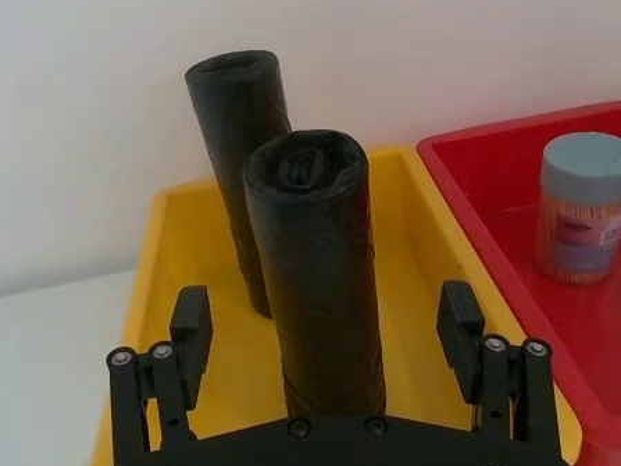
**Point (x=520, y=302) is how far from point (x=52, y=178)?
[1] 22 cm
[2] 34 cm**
[2]

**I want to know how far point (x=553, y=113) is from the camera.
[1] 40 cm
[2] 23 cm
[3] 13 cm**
[1]

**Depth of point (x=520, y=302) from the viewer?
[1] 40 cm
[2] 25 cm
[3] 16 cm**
[2]

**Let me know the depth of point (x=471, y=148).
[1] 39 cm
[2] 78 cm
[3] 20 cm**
[1]

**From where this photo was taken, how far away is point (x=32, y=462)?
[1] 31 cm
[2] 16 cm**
[1]

